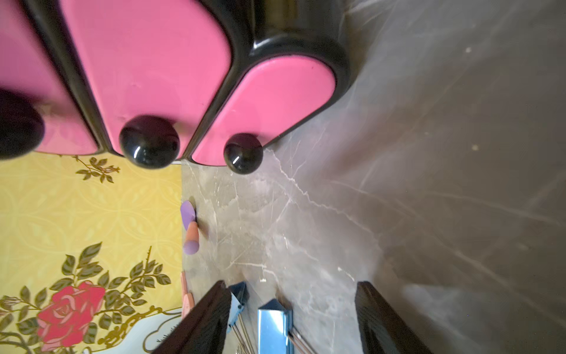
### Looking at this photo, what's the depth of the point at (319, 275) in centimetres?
13.3 cm.

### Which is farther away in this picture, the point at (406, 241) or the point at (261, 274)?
The point at (261, 274).

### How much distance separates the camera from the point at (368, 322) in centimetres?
8.0 cm.

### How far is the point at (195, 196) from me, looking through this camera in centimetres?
43.3 cm.

